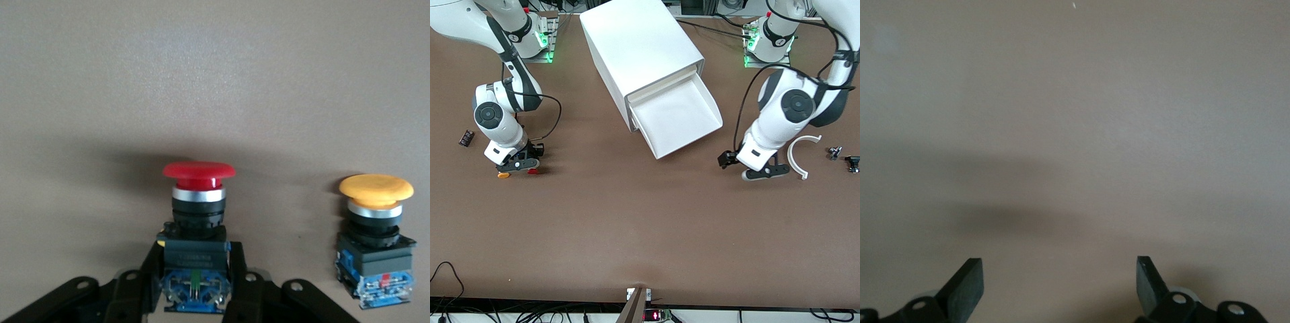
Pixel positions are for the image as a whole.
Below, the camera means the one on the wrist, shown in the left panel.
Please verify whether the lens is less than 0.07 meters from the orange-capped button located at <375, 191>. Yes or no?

no

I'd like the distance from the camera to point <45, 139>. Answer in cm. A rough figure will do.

It's 16 centimeters away.

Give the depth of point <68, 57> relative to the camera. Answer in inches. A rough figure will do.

Roughly 6 inches from the viewpoint.

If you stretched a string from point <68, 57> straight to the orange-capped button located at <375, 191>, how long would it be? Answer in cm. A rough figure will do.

Straight line: 20 centimeters.

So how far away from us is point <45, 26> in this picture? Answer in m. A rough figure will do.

Close to 0.15 meters.

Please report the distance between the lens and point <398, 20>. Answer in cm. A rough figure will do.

About 16 centimeters.

